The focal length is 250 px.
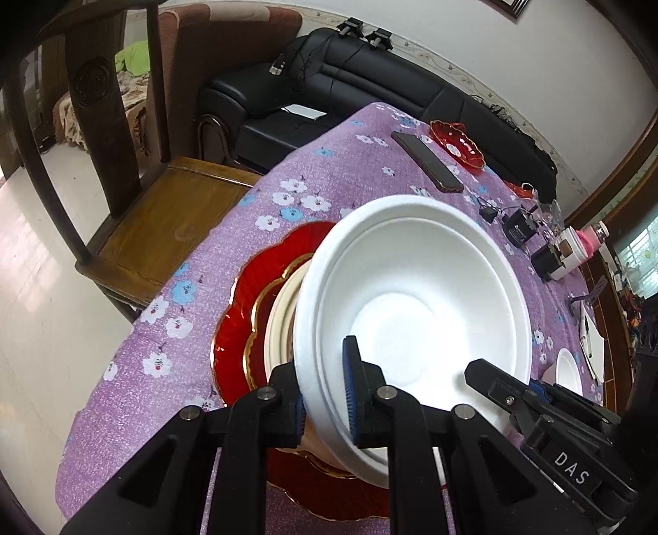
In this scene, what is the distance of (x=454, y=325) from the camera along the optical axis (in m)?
0.157

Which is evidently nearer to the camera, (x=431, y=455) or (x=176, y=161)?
(x=431, y=455)

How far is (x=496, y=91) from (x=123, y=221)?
189.8cm

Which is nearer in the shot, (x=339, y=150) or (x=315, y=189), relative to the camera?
(x=315, y=189)

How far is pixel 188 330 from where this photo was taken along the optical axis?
0.479ft

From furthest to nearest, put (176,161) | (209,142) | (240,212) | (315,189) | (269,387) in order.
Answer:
(209,142), (176,161), (315,189), (240,212), (269,387)

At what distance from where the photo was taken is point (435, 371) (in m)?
0.147

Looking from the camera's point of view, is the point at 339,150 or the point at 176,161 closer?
the point at 339,150

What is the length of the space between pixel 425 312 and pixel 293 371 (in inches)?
4.08

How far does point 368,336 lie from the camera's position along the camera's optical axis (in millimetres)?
142

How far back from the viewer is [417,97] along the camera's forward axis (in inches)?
40.92

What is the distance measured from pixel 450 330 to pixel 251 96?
116.1cm

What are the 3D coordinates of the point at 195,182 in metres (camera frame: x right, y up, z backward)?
(-0.346, 0.247, -0.562)

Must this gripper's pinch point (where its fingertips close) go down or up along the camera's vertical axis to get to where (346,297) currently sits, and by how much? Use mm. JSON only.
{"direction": "up", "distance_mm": 24}

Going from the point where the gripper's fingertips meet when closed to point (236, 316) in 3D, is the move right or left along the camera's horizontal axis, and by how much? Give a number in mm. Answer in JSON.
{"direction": "left", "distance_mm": 49}

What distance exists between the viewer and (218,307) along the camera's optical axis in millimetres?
161

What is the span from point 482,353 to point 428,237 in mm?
87

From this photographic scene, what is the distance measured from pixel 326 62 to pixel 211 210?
1161mm

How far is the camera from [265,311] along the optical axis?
143 mm

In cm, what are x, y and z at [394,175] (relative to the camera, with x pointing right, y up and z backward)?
(9.2, 14.2, -32.6)

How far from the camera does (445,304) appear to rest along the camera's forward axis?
16.0cm

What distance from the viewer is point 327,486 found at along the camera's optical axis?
0.339 ft

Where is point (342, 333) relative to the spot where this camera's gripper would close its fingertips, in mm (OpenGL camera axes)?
(8, 5, 0)

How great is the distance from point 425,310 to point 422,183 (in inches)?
10.51

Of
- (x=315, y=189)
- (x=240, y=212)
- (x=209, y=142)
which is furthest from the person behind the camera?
(x=209, y=142)

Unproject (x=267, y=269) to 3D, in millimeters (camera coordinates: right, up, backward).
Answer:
(-36, 4, -147)

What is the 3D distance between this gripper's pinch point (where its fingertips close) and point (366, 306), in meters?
0.032
